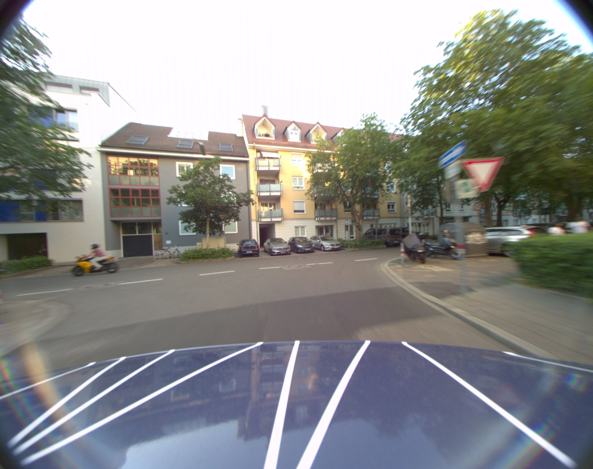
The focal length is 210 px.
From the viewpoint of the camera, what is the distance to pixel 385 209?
28.6 meters

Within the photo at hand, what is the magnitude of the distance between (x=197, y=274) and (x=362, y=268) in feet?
25.9

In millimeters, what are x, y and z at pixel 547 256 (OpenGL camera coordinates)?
(5241, -409, -4366)

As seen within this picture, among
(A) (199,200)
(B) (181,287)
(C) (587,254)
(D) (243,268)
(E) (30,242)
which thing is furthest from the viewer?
(E) (30,242)

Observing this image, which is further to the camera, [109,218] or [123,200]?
[123,200]

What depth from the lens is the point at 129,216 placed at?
1949 cm

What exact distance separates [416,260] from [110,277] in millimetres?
15050

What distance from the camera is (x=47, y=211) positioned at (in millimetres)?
14251

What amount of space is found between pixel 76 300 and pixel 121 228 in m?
18.0

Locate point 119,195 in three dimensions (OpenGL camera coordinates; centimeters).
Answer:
(-1640, 384, -1920)

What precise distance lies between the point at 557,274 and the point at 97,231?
27.4 metres

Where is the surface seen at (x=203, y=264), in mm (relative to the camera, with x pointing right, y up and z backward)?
(-6657, -1962, -14793)

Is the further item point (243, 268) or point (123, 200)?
point (123, 200)

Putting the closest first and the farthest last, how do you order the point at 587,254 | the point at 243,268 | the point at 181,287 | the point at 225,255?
the point at 587,254 → the point at 181,287 → the point at 243,268 → the point at 225,255

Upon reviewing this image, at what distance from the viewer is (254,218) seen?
2293cm

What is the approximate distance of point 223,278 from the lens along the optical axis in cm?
879

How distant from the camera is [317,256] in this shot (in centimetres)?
1551

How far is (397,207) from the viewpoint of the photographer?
2927cm

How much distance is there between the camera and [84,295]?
7301mm

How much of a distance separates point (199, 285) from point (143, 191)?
18496 mm

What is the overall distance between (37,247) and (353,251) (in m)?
27.7

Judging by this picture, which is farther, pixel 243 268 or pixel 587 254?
pixel 243 268

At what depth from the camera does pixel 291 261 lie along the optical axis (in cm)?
1333
